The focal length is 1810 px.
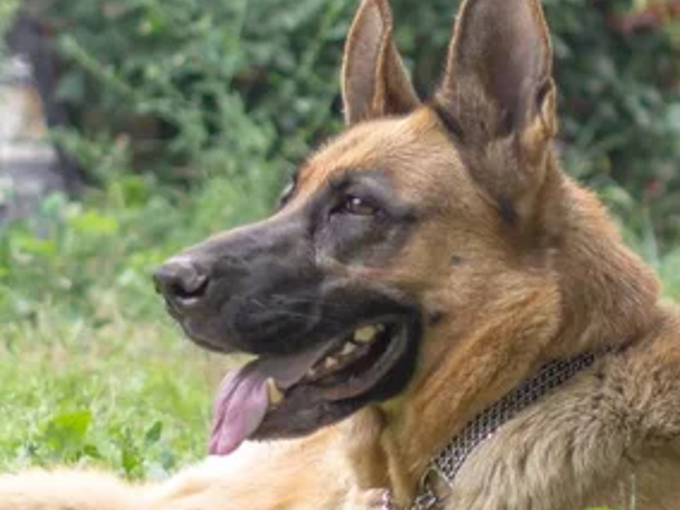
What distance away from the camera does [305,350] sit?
325 cm

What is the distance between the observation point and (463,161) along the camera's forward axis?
3.34m

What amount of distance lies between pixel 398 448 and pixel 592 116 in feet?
19.4

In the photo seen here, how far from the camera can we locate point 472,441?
3230 mm

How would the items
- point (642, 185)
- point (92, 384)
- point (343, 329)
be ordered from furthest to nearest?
point (642, 185), point (92, 384), point (343, 329)

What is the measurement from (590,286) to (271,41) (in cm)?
524

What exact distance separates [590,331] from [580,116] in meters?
6.03

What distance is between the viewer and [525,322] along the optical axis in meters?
3.21

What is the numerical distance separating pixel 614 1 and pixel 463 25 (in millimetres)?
5793

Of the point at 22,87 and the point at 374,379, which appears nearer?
the point at 374,379

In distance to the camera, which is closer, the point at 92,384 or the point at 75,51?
the point at 92,384

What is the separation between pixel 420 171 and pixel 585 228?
12.6 inches

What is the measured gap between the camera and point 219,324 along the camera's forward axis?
126 inches

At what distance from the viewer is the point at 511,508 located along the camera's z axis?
3.07 metres

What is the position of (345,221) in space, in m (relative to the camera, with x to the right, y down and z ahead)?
(0.01, -0.06, 3.31)

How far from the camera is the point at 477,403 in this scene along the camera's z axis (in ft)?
10.6

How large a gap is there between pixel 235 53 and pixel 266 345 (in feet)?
14.4

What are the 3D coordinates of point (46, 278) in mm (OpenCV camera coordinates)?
(-1039, 85, 6377)

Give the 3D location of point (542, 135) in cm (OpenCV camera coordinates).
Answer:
(37, -22, 330)

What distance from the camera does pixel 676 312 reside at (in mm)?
3372

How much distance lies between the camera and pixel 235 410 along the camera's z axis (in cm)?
329

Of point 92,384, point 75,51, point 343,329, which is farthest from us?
point 75,51

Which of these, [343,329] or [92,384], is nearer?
[343,329]
